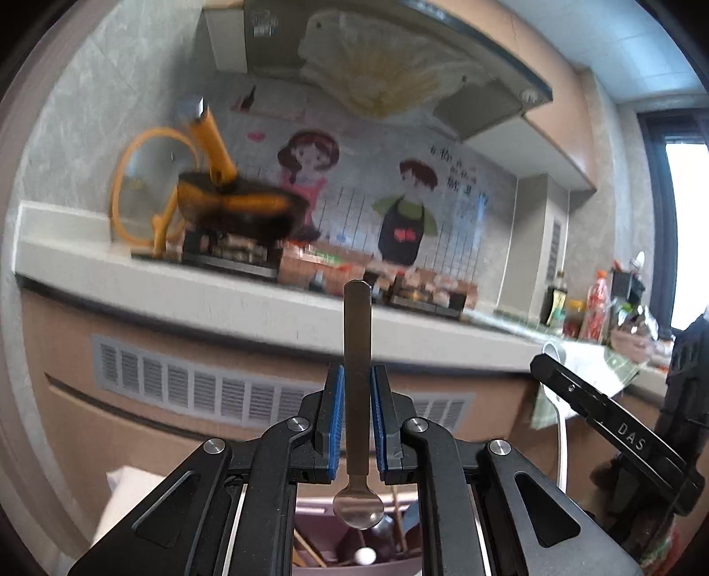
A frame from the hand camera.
Q1. Give the pixel coordinates of a small metal spoon.
A1. <358, 355>

Q2. What depth would a depth sensor at the camera report for the spot at pixel <237, 217>? Round it.
A2. 43 centimeters

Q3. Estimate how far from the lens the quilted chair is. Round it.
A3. can't see any quilted chair

Q4. Give the pixel coordinates of an orange-handled wok.
A4. <239, 204>

Q5. Any mauve utensil holder in view? Yes or no?
A5. yes

Q6. Locate a kitchen counter with one point.
A6. <265, 306>

